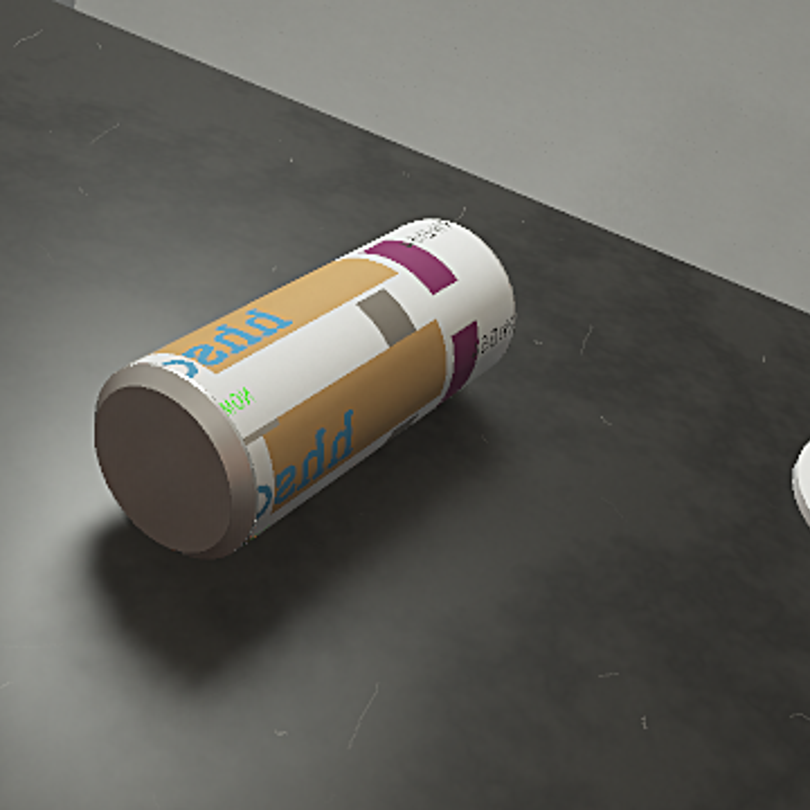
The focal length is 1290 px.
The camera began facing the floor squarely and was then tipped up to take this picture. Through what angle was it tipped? Roughly 54 deg
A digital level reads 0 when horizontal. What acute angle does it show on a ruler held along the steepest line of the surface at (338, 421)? Roughly 64 deg
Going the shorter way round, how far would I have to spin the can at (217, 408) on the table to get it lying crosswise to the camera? Roughly 55 deg
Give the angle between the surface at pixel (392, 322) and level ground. Roughly 31 deg
